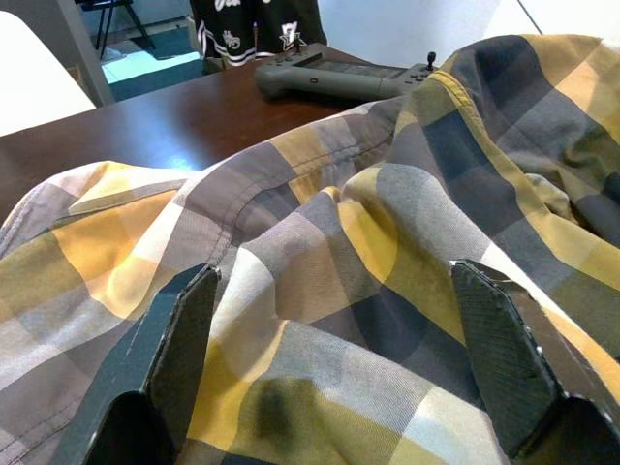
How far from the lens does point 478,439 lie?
0.341ft

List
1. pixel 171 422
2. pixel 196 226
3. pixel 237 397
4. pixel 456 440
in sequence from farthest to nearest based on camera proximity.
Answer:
pixel 196 226 > pixel 237 397 > pixel 456 440 > pixel 171 422

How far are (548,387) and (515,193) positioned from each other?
0.573ft

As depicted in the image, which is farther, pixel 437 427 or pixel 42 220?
pixel 42 220

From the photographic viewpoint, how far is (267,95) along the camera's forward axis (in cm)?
52.4

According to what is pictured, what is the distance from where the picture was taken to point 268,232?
196 mm

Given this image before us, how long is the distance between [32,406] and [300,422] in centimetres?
9.7

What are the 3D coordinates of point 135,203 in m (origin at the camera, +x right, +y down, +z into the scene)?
(-0.110, -0.017, 0.249)

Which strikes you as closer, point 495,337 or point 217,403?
point 495,337

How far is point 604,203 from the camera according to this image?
23.6 centimetres

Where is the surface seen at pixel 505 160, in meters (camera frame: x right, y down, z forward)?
(0.111, -0.040, 0.228)

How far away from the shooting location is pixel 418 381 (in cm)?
12.9

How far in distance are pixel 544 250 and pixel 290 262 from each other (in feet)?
0.430

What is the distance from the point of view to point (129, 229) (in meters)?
0.241

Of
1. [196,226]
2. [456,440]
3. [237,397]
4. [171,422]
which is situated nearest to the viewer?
[171,422]

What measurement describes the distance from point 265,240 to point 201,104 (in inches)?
15.43

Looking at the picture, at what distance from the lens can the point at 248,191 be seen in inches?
9.46

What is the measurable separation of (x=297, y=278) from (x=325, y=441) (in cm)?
7.3

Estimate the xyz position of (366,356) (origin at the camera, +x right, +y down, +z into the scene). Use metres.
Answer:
(0.020, 0.046, 0.145)

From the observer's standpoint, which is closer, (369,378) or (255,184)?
(369,378)

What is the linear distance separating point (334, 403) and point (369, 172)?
0.418 feet

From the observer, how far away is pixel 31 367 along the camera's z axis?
0.530 feet

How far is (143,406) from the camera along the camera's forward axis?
0.222 feet
